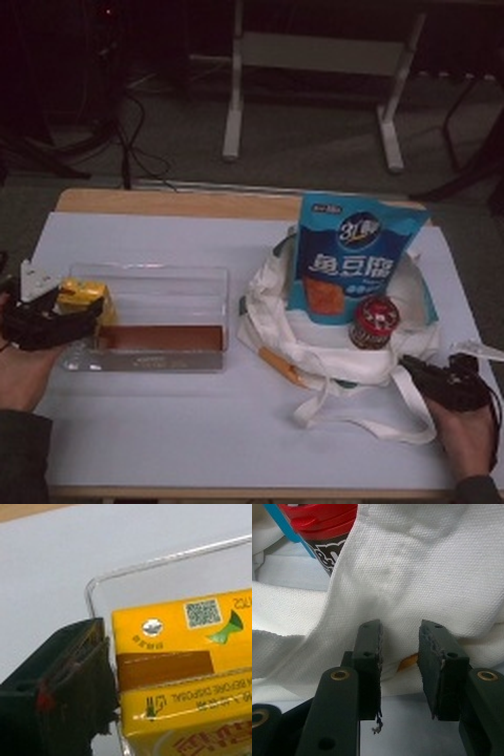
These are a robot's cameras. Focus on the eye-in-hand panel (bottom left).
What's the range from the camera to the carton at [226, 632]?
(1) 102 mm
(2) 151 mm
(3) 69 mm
1
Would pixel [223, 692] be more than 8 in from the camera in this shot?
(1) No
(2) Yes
1
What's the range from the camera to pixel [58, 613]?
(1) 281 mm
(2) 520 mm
1
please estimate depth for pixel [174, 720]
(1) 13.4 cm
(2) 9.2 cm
2
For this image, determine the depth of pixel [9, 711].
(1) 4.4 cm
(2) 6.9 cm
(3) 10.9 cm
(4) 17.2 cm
2
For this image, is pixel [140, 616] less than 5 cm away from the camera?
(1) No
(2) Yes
1
